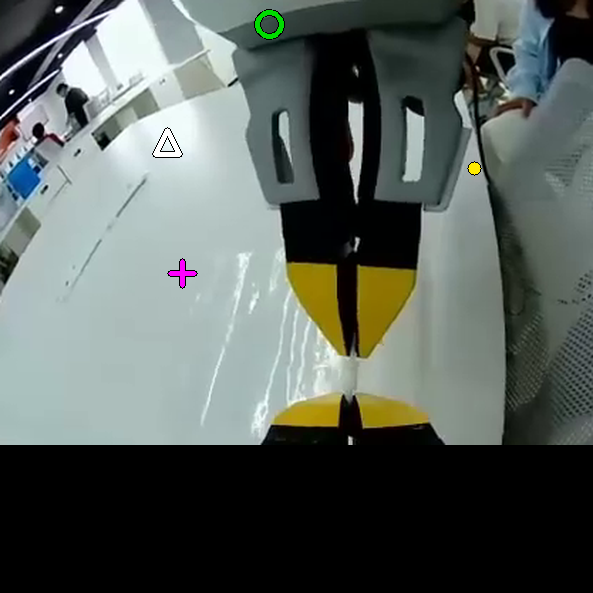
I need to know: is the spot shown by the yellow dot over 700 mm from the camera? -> no
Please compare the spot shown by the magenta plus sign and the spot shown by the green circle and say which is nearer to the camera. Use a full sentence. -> Comparing how far the spot shown by the magenta plus sign and the spot shown by the green circle are from the camera, the nearer is the spot shown by the green circle.
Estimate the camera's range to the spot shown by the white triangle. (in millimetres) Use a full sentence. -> Along the camera's viewing axis, the spot shown by the white triangle is 679 mm out.
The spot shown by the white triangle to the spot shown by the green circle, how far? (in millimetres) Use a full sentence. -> The segment joining the spot shown by the white triangle and the spot shown by the green circle has a length of 687 mm.
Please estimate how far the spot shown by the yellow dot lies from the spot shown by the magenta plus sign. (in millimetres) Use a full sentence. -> The distance of the spot shown by the yellow dot from the spot shown by the magenta plus sign is about 337 mm.
